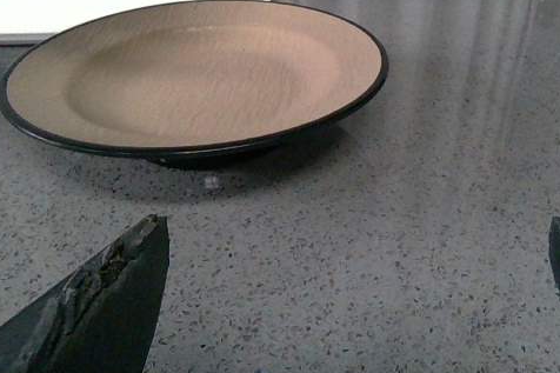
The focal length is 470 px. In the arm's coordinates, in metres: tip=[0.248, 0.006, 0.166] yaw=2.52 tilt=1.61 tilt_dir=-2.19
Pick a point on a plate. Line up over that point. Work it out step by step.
Plate: at (186, 80)
Going straight down, the gripper lands: below the picture
Offset right in the picture ≈ -0.096 m
Offset up in the picture ≈ 0.220 m
Picture right, in the arm's axes = (cos(yaw), sin(yaw)) = (cos(2.52), sin(2.52)) = (-0.813, 0.582)
Picture up, in the arm's axes = (-sin(yaw), cos(yaw)) = (-0.582, -0.813)
Move = offset right * picture right + offset up * picture up = -0.096 * (-0.813, 0.582) + 0.220 * (-0.582, -0.813) = (-0.050, -0.235) m
Target = tip + move = (0.248, 0.006) + (-0.050, -0.235) = (0.198, -0.229) m
Length of the move = sqrt((-0.050)^2 + (-0.235)^2) = 0.240 m
Lined up before the move (within 0.02 m)? 0.240 >= 0.02, so no
